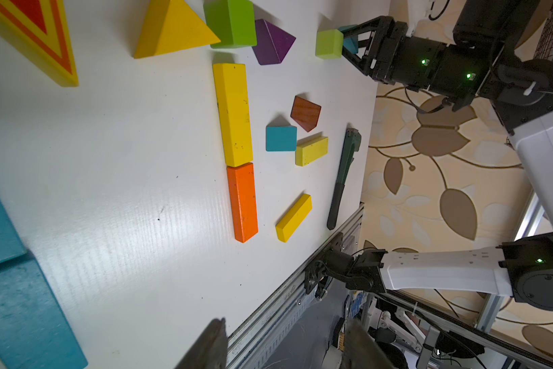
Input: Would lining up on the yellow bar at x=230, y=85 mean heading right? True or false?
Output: False.
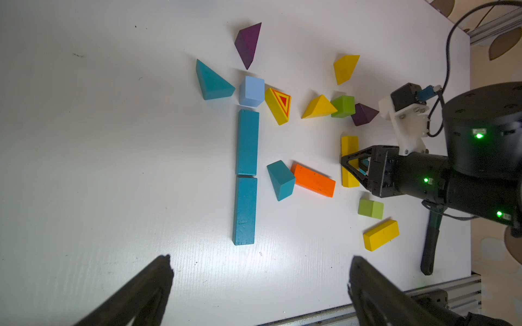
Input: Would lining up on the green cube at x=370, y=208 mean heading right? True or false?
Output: True.
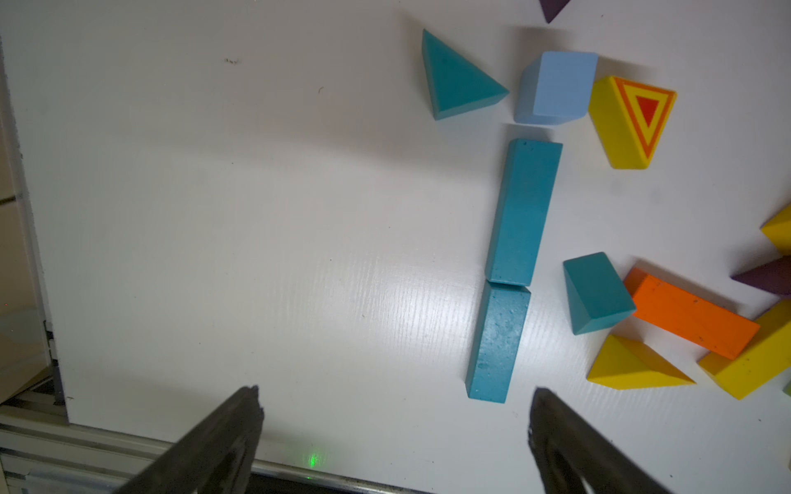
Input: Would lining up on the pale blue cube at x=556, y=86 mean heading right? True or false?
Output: True.
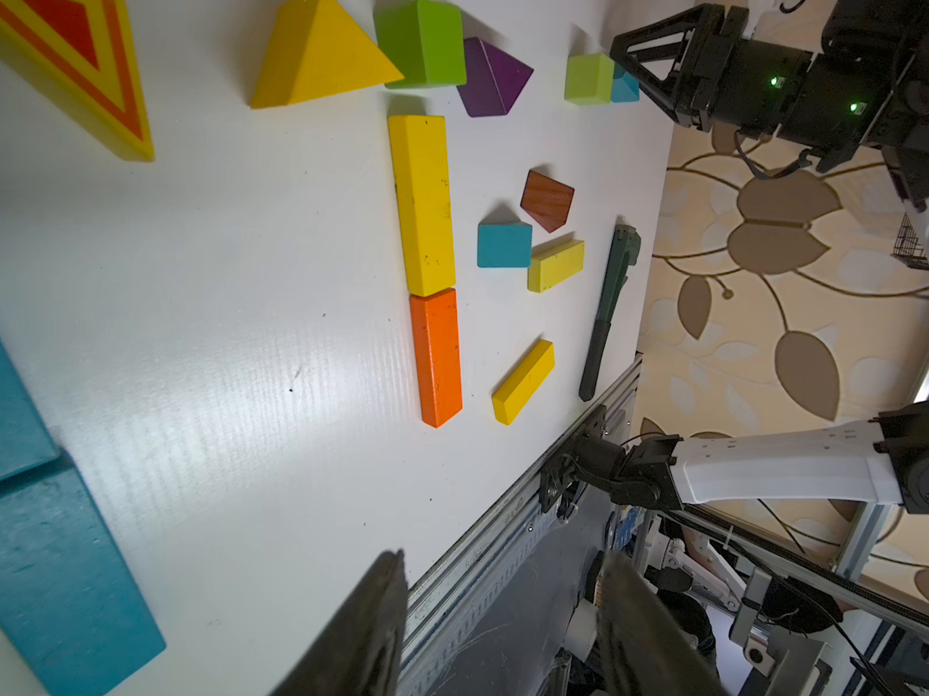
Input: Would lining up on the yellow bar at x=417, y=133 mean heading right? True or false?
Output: False.
